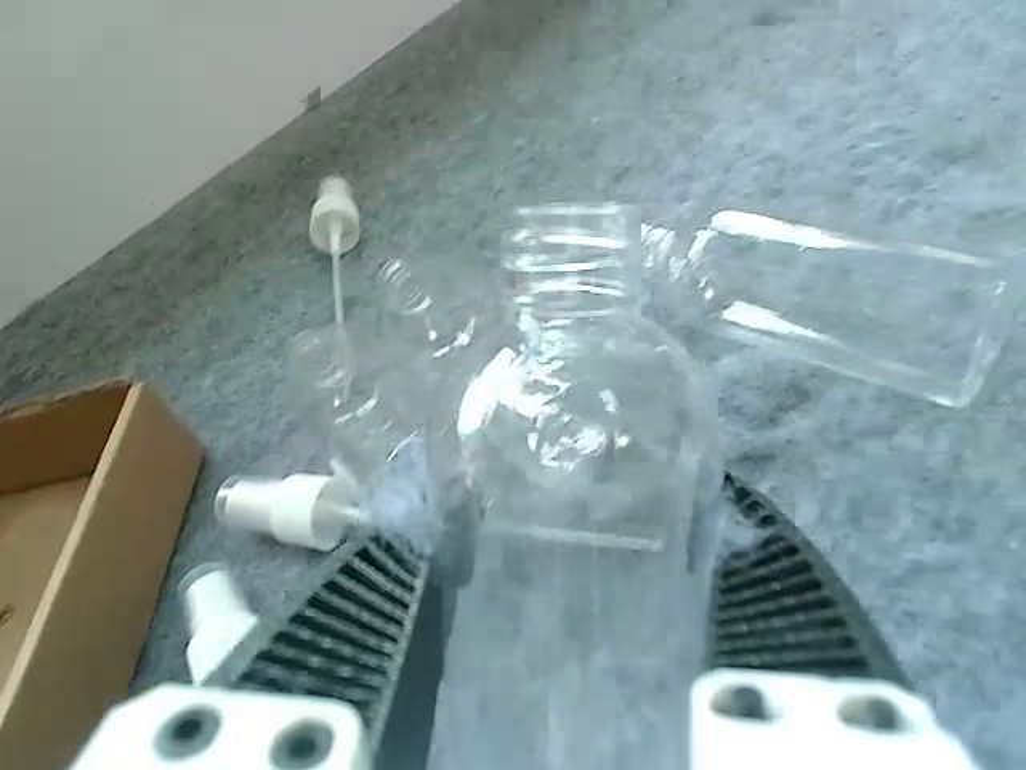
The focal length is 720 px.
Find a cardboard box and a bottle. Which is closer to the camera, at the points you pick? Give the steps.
Cardboard box: pixel (84, 530), depth ≈ 21.9 cm
Bottle: pixel (597, 538), depth ≈ 10.8 cm
Compare the depths: 10.8 < 21.9
Answer: bottle
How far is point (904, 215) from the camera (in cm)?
24.9
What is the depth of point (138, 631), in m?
0.234
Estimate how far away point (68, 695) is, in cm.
20.4
